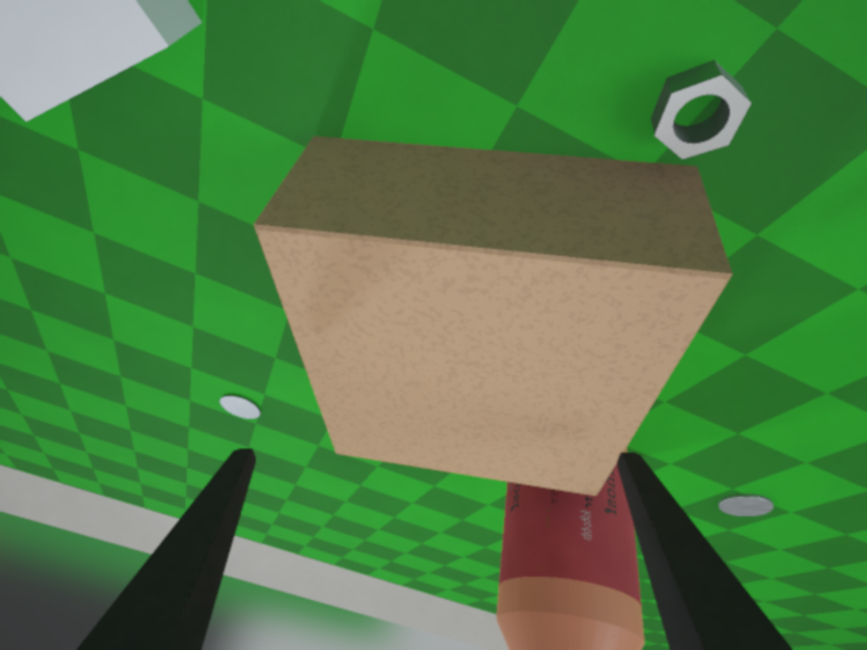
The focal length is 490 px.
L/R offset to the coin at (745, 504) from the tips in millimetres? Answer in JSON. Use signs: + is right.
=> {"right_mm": 155}
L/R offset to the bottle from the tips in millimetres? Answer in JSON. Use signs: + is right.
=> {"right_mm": 47}
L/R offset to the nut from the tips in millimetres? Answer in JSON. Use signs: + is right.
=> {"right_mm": 61}
